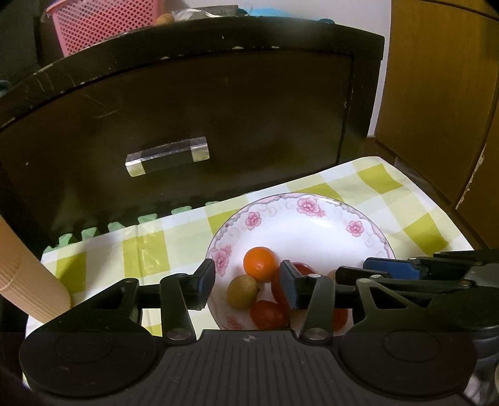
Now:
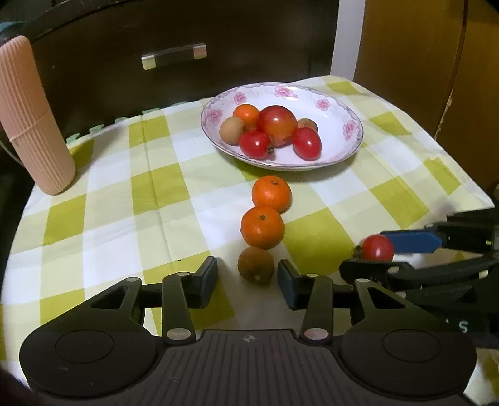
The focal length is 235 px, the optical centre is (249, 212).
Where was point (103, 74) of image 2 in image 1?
[84, 177]
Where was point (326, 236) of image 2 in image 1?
out of view
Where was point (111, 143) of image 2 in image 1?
[105, 267]
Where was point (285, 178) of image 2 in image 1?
hidden
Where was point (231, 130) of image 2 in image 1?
[240, 299]
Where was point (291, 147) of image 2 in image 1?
hidden
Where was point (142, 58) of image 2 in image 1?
[127, 164]
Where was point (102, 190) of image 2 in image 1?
hidden
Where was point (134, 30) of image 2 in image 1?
[111, 122]
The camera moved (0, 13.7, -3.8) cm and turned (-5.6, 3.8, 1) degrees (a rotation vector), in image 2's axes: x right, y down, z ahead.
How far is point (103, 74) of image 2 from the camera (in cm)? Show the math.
Match in image 1: (84, 177)
Lens distortion: too large to triangulate
Depth by eye ≈ 24.3 cm
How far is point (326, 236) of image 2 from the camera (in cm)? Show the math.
Match in image 1: out of view, so can't triangulate
Depth by eye ≈ 19.0 cm
